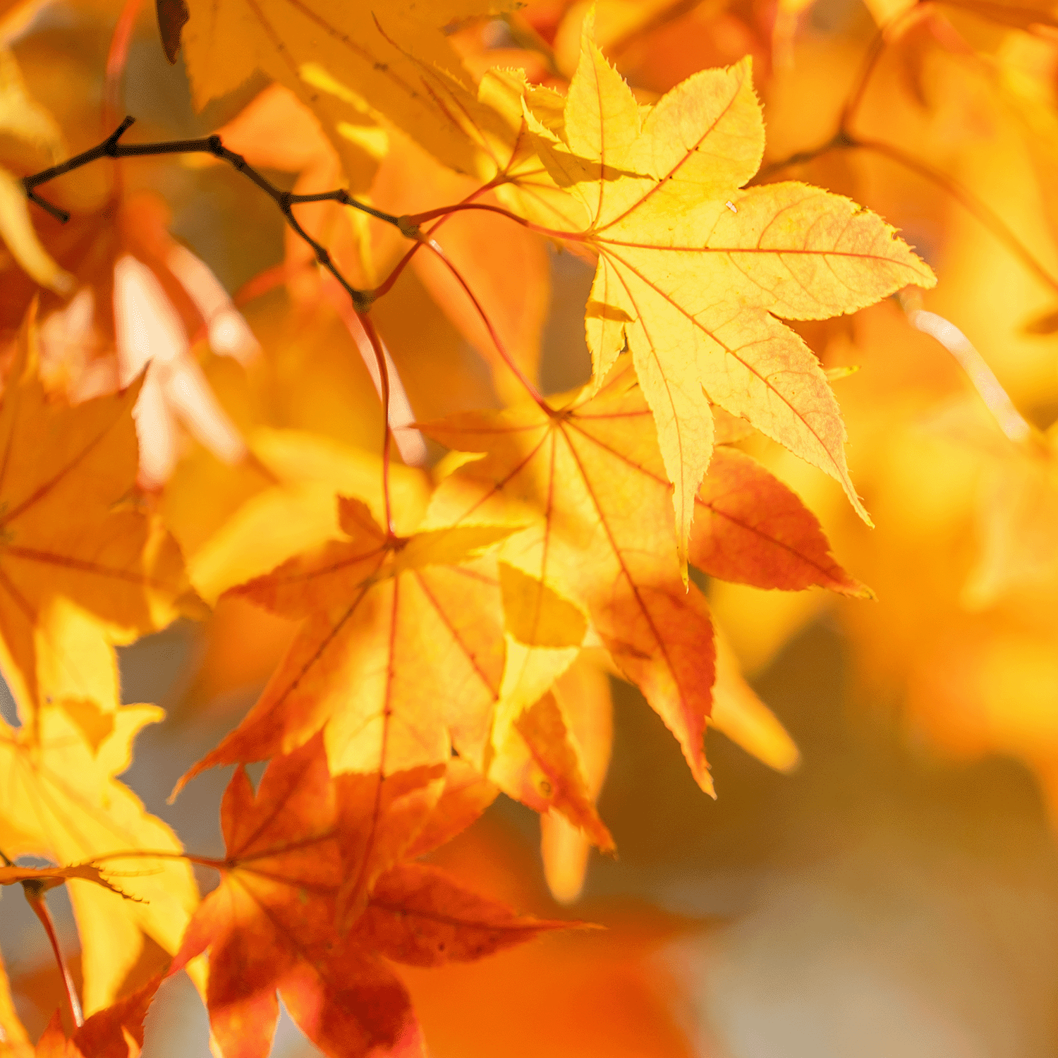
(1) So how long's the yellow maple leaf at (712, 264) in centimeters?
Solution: 6.3
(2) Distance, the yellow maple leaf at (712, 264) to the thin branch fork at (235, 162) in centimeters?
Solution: 6.4
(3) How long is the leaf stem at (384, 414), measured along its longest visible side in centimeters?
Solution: 3.1
